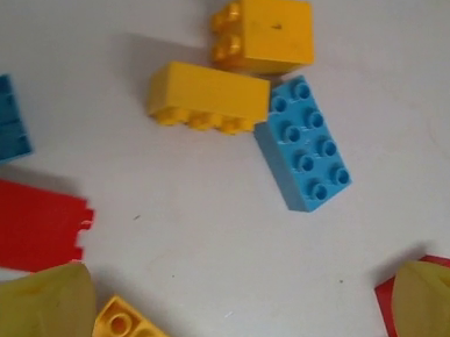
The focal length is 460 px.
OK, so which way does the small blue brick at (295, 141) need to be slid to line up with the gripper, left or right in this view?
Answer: left
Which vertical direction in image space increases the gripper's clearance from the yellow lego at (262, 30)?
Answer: down
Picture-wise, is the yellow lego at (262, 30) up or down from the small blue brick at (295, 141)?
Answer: up
